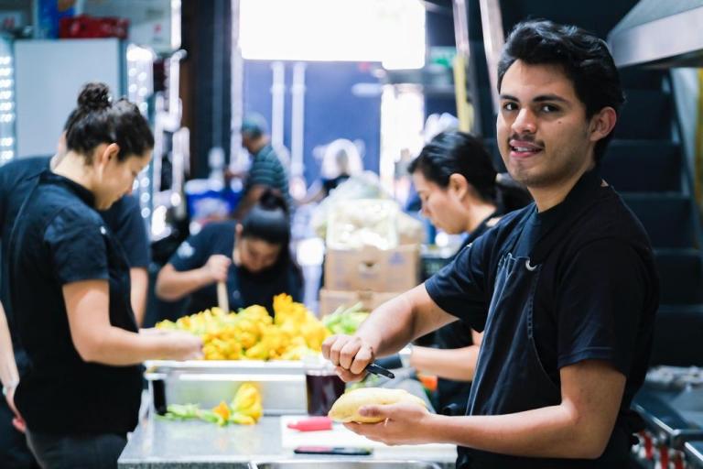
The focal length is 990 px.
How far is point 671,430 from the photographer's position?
11.1ft

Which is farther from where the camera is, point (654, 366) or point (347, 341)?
point (654, 366)

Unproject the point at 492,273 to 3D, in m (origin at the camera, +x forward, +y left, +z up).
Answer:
(2.16, -0.31, -0.08)

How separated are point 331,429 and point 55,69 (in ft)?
10.2

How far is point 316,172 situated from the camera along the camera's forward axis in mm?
15328

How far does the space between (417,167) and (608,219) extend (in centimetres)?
167

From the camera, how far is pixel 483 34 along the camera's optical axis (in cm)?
697

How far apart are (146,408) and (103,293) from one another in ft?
2.53

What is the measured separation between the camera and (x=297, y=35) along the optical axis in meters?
11.1

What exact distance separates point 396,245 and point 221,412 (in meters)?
1.99

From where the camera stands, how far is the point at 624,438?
75.4 inches

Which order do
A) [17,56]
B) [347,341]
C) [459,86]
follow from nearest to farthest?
[347,341]
[17,56]
[459,86]

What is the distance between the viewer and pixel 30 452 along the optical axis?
3.59 meters

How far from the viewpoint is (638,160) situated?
605 centimetres

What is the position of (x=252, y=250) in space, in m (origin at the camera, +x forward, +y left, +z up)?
(4.80, 0.48, -0.08)

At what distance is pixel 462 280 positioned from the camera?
7.42 ft

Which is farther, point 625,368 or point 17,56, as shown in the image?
point 17,56

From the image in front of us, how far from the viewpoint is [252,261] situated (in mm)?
4855

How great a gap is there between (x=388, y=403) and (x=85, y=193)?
4.48ft

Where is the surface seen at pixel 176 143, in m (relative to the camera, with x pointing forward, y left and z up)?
(10.09, 1.78, 0.93)

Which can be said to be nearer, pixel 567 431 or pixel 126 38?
pixel 567 431

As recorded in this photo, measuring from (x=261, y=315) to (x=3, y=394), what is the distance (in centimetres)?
101

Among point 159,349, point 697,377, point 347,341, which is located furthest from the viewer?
point 697,377
